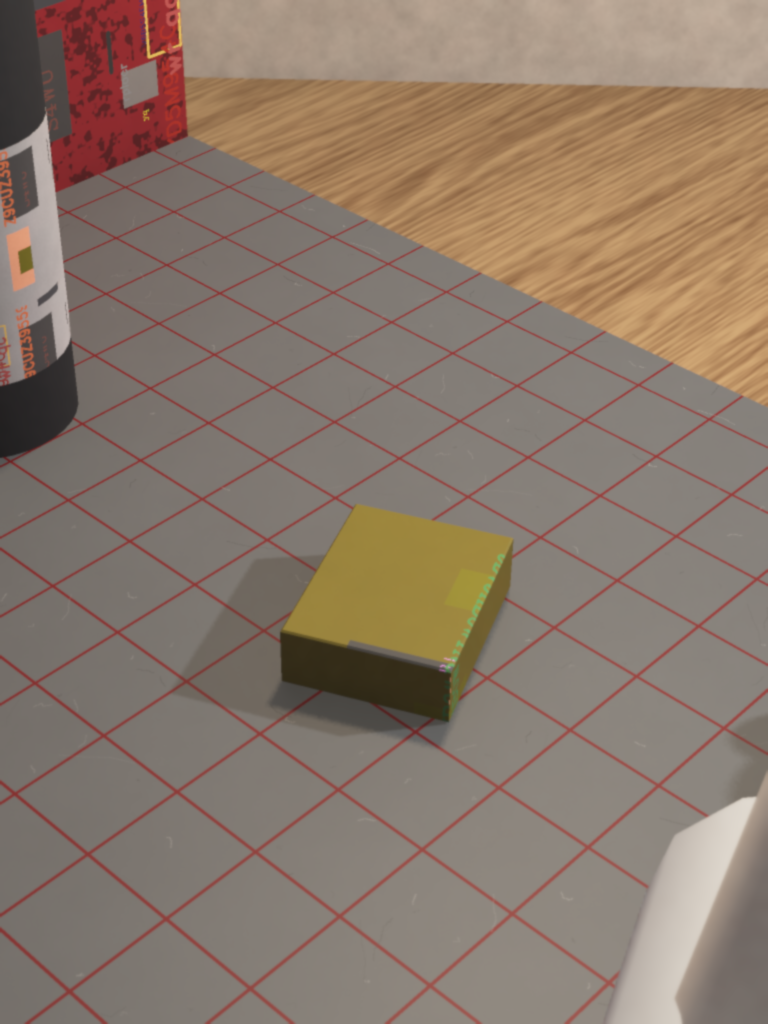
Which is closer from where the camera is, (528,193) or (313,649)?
(313,649)

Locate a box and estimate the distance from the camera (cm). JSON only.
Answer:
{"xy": [397, 612], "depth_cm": 73.1}

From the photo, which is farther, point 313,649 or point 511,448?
point 511,448

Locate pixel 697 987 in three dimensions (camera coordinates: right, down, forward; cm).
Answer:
(6.7, 10.2, 38.8)

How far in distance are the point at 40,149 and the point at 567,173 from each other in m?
2.197

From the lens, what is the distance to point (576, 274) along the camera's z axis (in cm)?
265.9

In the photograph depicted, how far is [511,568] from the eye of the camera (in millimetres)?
781

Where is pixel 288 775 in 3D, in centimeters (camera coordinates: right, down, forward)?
(-3.7, 10.1, 69.8)

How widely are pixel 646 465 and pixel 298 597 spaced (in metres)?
0.189

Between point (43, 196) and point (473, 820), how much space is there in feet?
1.117

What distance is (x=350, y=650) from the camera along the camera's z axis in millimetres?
715

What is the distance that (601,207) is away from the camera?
2823 millimetres

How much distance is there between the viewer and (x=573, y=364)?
36.58 inches

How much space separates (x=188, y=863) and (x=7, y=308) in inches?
11.24

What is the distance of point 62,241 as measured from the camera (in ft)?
3.361

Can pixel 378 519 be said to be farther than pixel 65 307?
No

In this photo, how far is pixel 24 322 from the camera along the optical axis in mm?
826

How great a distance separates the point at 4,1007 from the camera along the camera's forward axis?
0.611 m
